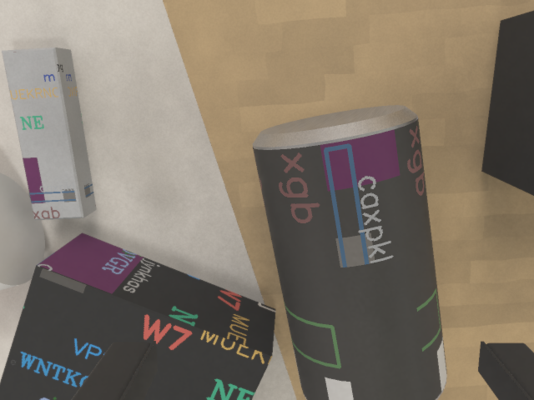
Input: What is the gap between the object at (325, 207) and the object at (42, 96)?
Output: ~3 inches
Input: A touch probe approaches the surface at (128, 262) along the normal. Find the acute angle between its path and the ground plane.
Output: ~0 deg
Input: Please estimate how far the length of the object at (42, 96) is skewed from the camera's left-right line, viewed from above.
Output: ~86 deg
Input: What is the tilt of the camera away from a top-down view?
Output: ~15 deg
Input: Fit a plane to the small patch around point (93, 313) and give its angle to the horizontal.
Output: ~0 deg
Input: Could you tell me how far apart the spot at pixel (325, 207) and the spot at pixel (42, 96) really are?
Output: ~5 inches
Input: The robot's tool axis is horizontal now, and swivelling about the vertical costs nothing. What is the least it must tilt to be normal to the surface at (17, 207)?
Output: ~0 deg
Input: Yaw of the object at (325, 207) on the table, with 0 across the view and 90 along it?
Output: ~79 deg
